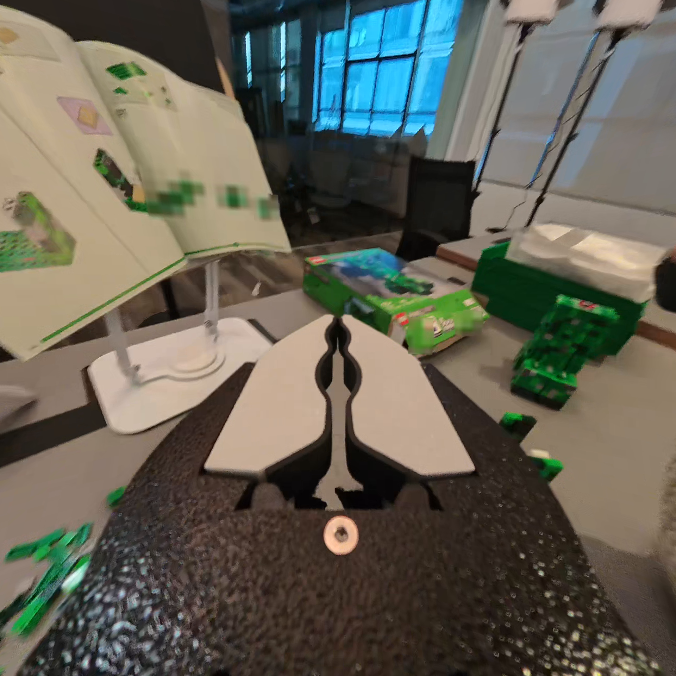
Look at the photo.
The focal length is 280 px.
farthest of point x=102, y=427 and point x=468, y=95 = Point x=468, y=95.
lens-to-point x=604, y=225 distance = 308 cm.
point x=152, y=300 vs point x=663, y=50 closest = Point x=152, y=300.
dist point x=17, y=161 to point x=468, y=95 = 454 cm.
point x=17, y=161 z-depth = 18 cm.
